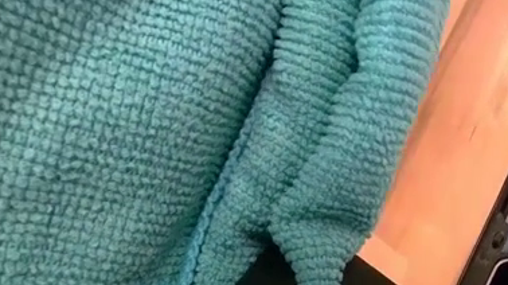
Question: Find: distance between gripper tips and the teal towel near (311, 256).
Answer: It measures 0.027 m.

